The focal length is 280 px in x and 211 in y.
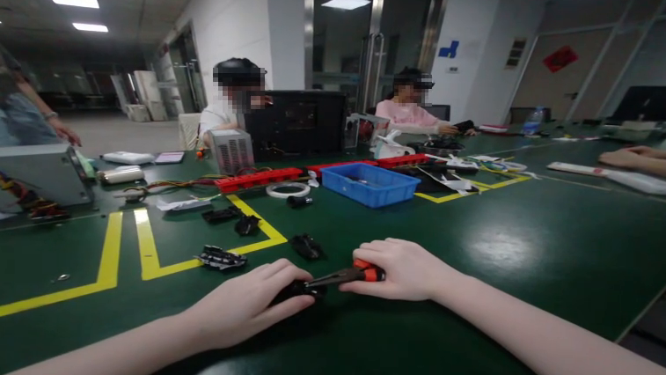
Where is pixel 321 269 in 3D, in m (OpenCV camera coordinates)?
(-0.016, 0.143, 0.360)

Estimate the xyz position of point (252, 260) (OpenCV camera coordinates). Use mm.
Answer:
(-109, 132, 369)

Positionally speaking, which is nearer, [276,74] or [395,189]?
[395,189]

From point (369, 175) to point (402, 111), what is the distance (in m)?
1.426

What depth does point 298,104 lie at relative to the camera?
932 mm

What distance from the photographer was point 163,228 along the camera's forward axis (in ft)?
1.525

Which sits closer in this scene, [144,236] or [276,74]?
[144,236]

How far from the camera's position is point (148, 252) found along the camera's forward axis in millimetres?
388

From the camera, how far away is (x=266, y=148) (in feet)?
3.377

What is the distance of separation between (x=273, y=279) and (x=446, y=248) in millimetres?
1188

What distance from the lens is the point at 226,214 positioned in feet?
1.690

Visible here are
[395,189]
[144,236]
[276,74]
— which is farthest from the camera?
[276,74]

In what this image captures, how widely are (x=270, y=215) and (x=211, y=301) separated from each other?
0.291 metres

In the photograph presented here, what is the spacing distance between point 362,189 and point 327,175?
0.392ft

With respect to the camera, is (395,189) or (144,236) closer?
(144,236)

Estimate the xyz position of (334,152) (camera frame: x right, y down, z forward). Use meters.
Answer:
(0.003, -0.174, 1.081)

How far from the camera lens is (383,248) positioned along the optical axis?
12.68 inches

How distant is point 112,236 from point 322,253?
0.353m

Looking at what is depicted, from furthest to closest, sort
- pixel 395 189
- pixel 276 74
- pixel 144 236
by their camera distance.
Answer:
pixel 276 74
pixel 395 189
pixel 144 236

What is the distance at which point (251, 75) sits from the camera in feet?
3.892

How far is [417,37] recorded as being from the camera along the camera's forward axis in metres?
3.971

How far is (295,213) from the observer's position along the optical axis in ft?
1.794

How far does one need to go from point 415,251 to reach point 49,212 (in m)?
0.617
